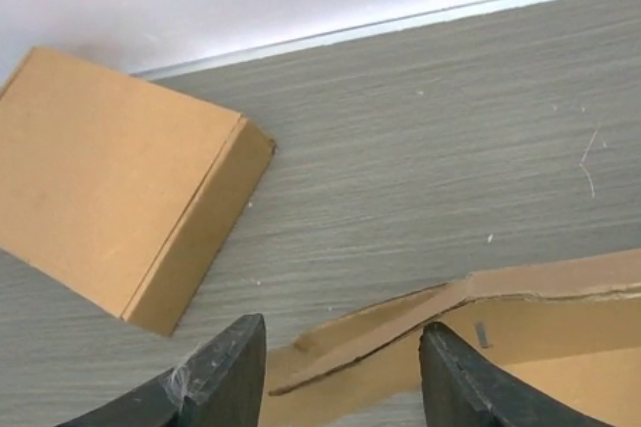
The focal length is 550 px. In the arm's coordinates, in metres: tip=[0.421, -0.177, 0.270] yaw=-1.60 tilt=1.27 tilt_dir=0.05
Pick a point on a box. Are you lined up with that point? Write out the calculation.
Box: at (108, 177)
Where the gripper would land if lowered straight down: (424, 418)
Offset right in the picture ≈ -0.241 m
Offset up in the picture ≈ 0.186 m
Picture right, in the arm's axes = (cos(yaw), sin(yaw)) = (cos(-1.60), sin(-1.60)) = (-0.029, -1.000)
Picture up, in the arm's axes = (-sin(yaw), cos(yaw)) = (1.000, -0.029)
Move = offset right × picture right + offset up × picture up = -0.241 × (-0.029, -1.000) + 0.186 × (1.000, -0.029) = (0.193, 0.236) m
Target = tip + move = (0.421, -0.177) + (0.193, 0.236) = (0.614, 0.059) m
Length of the move = √(0.193² + 0.236²) = 0.305 m
Lined up (within 0.02 m)? 0.305 ≥ 0.02, so no
